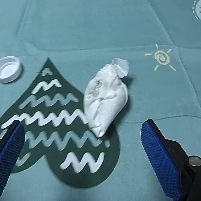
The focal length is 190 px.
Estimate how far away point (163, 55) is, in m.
0.251
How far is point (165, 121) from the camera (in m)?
0.192
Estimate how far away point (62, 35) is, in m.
0.289
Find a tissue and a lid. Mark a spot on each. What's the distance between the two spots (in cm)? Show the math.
Tissue: pixel (107, 96), depth ≈ 18.8 cm
Lid: pixel (7, 69), depth ≈ 24.5 cm
Offset in the image plane ≈ 13.1 cm
Depth offset = 24.5 - 18.8 = 5.7 cm
Straight-line distance = sqrt(offset in the image plane^2 + depth offset^2) = sqrt(13.1^2 + 5.7^2) = 14.3 cm
